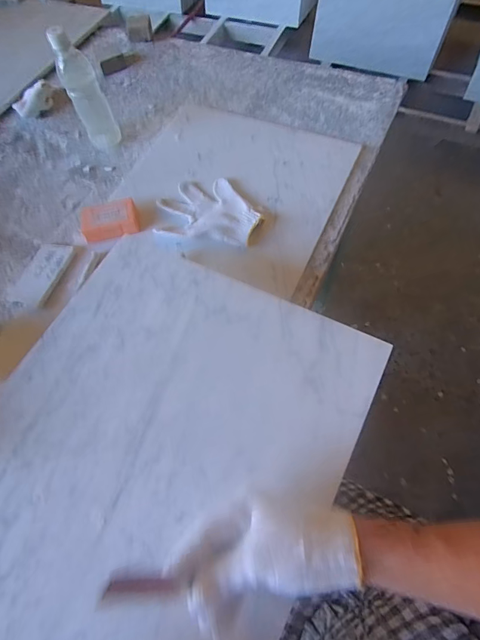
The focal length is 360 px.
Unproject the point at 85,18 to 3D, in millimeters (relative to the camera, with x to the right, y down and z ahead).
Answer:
(-413, -809, 951)

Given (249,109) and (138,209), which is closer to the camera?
(138,209)

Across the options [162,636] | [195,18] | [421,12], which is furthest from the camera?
[195,18]

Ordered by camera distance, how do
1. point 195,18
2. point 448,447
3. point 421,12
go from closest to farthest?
point 448,447 → point 421,12 → point 195,18

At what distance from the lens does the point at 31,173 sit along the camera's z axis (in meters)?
0.738

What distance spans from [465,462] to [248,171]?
1.180 m

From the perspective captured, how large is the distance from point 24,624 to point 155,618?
12.6cm

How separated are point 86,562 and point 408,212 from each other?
1.787 m

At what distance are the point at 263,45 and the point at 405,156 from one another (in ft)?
3.551

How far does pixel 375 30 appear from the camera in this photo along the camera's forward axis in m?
1.684

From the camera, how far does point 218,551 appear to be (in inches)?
11.14

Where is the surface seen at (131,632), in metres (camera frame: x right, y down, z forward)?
(-0.099, 0.286, 0.324)

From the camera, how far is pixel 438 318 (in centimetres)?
141.7

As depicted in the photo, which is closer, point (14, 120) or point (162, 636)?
point (162, 636)

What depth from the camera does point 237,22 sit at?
2029 millimetres

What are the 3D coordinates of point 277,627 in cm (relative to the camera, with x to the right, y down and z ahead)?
(3.3, 27.4, 31.6)

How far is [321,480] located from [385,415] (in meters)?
1.031

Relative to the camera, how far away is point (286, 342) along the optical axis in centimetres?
43.1

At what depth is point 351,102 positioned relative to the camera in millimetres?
768

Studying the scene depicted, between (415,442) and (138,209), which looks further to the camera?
(415,442)

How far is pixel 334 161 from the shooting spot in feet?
2.243

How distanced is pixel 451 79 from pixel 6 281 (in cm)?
213.6

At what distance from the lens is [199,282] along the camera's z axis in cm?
47.9
